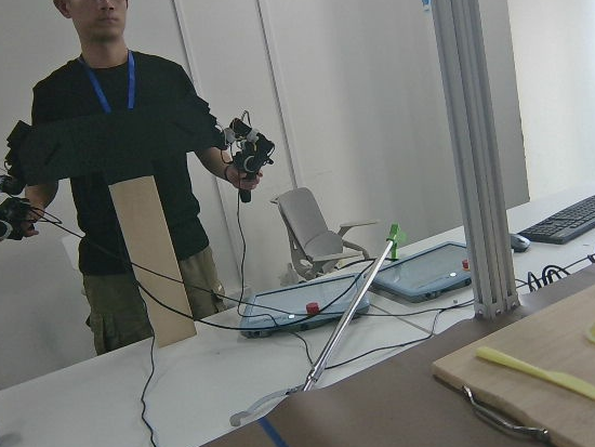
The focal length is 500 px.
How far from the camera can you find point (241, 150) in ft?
4.249

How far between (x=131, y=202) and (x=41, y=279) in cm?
137.3

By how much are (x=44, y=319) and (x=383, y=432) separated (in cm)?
209.3

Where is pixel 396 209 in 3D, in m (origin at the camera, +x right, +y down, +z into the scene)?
(0.588, -0.084, 2.967)

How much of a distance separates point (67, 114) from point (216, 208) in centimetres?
120.5

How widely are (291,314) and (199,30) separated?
1756 millimetres

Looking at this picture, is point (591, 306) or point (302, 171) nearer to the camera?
point (591, 306)

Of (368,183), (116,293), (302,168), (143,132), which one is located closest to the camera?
(143,132)

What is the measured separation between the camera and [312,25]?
2627 mm

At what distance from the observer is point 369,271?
1.182 metres

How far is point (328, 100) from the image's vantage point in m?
2.712

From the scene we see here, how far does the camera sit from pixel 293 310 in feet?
3.736

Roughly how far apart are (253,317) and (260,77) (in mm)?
1688

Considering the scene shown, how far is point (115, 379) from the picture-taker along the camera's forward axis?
1072 millimetres

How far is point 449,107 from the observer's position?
683 mm

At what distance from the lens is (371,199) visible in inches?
113.89

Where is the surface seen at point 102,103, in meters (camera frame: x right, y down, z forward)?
(-0.527, -0.325, 1.378)

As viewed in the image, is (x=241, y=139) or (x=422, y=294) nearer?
(x=422, y=294)

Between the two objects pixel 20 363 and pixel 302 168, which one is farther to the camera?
pixel 302 168

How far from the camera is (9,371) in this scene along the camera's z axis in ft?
7.304

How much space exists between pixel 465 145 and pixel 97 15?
1044mm

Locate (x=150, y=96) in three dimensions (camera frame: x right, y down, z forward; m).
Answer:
(-0.415, -0.359, 1.441)

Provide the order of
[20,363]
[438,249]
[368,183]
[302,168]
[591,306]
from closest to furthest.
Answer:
1. [591,306]
2. [438,249]
3. [20,363]
4. [302,168]
5. [368,183]
